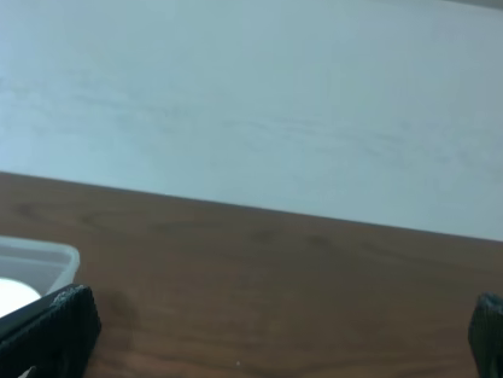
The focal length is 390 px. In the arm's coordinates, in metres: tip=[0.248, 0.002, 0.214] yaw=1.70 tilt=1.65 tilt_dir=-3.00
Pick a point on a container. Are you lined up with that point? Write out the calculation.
Container: at (5, 259)
Going straight down, the gripper lands: below the picture
Gap right in the picture ≈ -0.207 m
Gap up in the picture ≈ 0.188 m
Picture right, in the arm's axes = (cos(yaw), sin(yaw)) = (cos(1.70), sin(1.70)) = (-0.129, 0.992)
Picture up, in the arm's axes = (-sin(yaw), cos(yaw)) = (-0.992, -0.129)
Move = gap right · picture right + gap up · picture up = -0.207 · (-0.129, 0.992) + 0.188 · (-0.992, -0.129) = (-0.160, -0.230) m
New position = tip + move = (0.248, 0.002) + (-0.160, -0.230) = (0.088, -0.228) m
Length of the move = √((-0.160)² + (-0.230)²) = 0.280 m
Lined up (within 0.02 m)? 0.280 ≥ 0.02, so no
